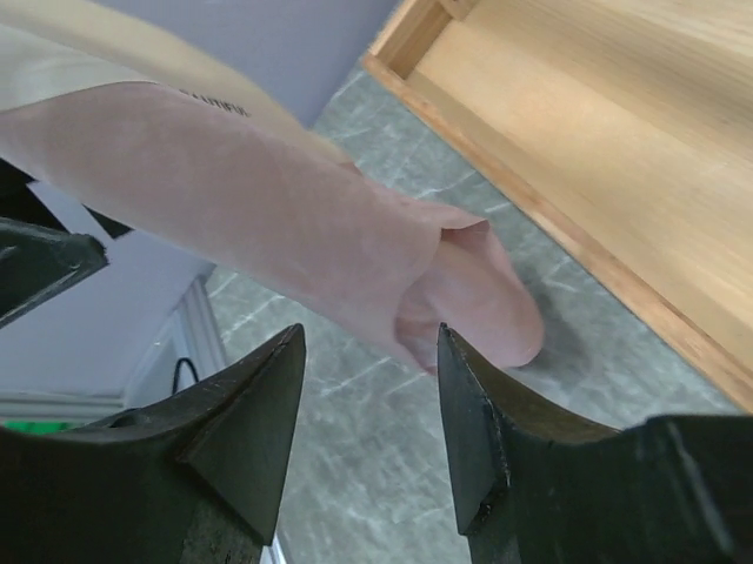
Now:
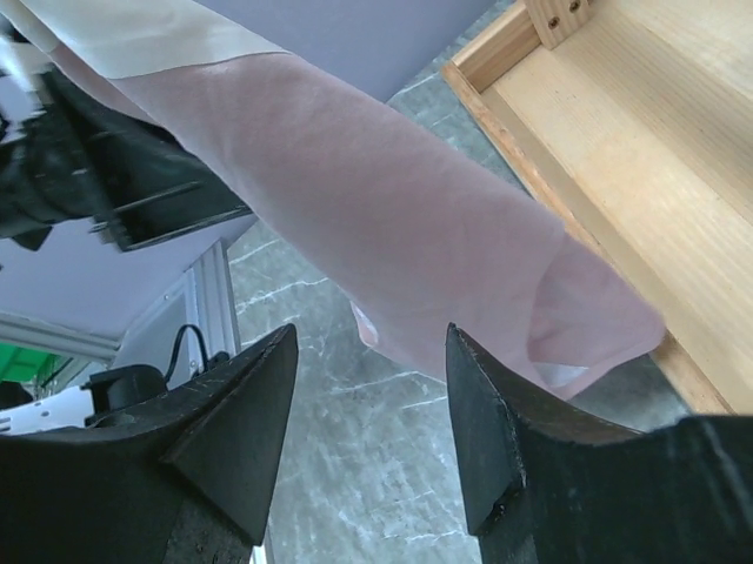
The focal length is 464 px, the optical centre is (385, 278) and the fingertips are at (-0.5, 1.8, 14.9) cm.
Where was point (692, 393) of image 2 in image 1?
[638, 303]
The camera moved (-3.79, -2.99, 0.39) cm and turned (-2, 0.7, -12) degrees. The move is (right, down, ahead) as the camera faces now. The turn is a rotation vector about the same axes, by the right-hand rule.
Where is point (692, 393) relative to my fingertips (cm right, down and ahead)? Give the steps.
In image 1: (638, 303)
Lens distortion: small
With the camera's turn undone = (638, 303) rotated by (2, -0.7, 12) degrees = (621, 338)
Shift in x = 621 - 692 = -71 px
Pixels from centre = 621 - 385 = 236 px
Depth = (focal length * move right - pixels from centre * move ahead) / shift = (464 * (-3.79) - 236 * 0.39) / (-71) = (-1758.56 - 92.04) / (-71) = -1850.6 / (-71) = 26.1 cm
Right of the camera ~ 17.5 cm
Down from the camera ~ 6.5 cm
Offset = (right, down, depth) - fingertips = (17.5, 6.5, 26.1) - (-0.5, 1.8, 14.9) = (18.0, 4.7, 11.2) cm
Would closing now pinch that exact spot? no
